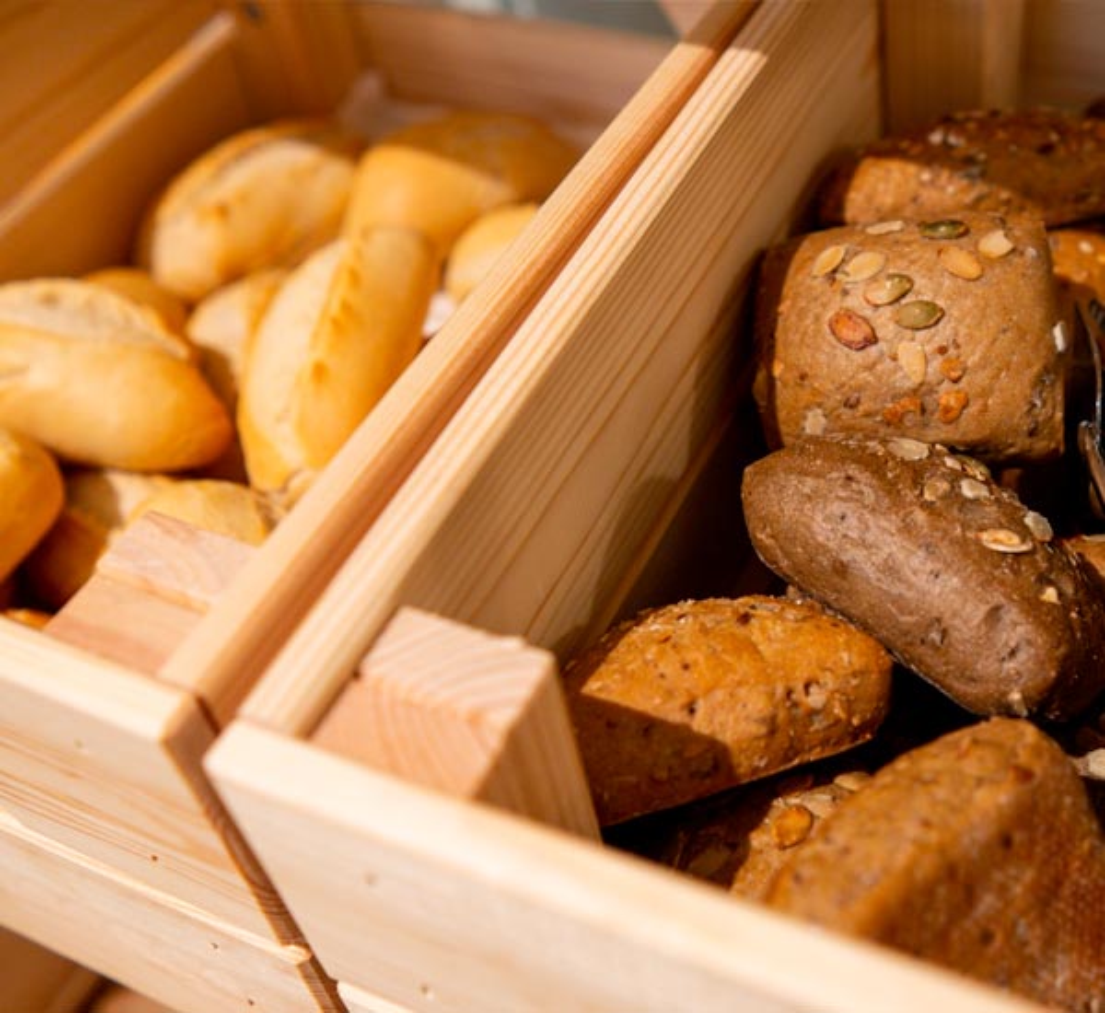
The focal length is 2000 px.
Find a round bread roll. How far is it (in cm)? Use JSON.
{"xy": [330, 352], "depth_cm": 70.3}
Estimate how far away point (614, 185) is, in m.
0.60
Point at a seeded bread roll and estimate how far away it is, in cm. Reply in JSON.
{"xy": [719, 698], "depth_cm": 55.0}
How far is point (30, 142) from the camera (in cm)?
87.1
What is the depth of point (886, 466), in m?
0.58
